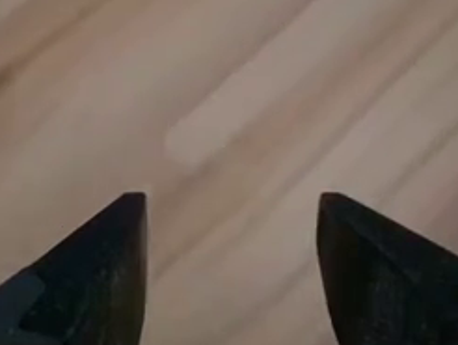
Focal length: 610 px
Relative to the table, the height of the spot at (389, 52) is 0 centimeters.
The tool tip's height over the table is 16 centimeters.
